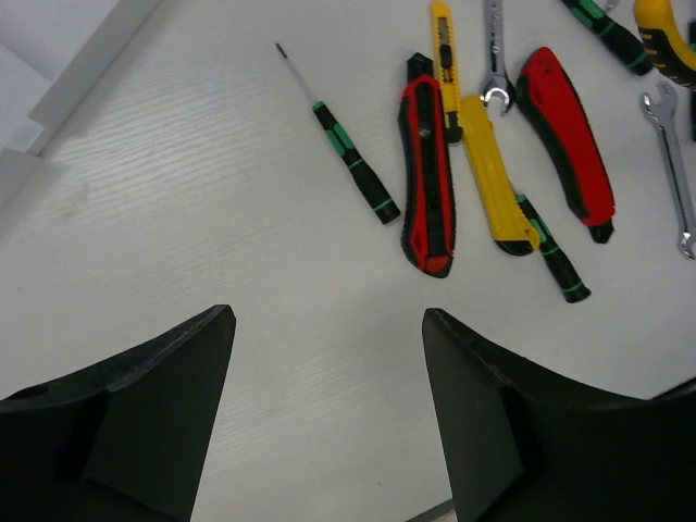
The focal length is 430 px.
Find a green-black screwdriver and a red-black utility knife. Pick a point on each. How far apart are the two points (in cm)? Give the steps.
Green-black screwdriver: at (363, 174), depth ≈ 29.9 cm
Red-black utility knife: at (547, 97), depth ≈ 30.6 cm
Offset across the image ≈ 14.6 cm
Depth offset = 30.6 - 29.9 = 0.7 cm
Distance = √(offset across the image² + depth offset²) = √(14.6² + 0.7²) = 14.6 cm
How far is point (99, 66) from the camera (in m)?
0.27
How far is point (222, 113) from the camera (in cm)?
29.2
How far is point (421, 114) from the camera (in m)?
0.30
